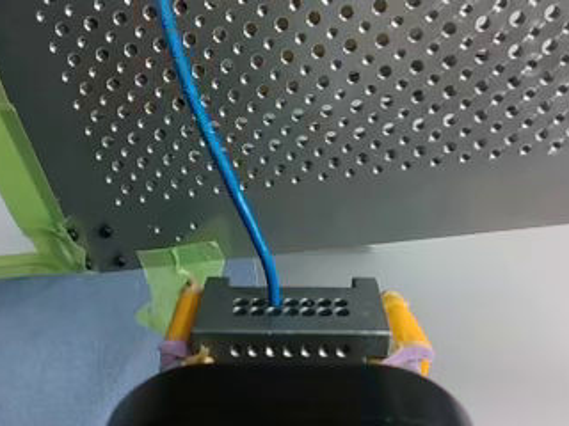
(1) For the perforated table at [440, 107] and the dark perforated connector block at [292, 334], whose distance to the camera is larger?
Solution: The perforated table.
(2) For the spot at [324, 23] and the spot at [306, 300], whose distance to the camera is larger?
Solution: The spot at [324, 23].
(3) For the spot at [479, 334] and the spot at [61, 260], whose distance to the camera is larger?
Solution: The spot at [479, 334].
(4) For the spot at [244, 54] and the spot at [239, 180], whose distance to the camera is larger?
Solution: The spot at [239, 180].
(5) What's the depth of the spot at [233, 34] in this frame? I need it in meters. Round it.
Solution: 0.34 m.
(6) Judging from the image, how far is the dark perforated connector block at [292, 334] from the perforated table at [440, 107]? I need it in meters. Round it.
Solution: 0.29 m.
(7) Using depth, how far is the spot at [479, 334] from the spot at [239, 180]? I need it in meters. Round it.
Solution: 0.32 m.
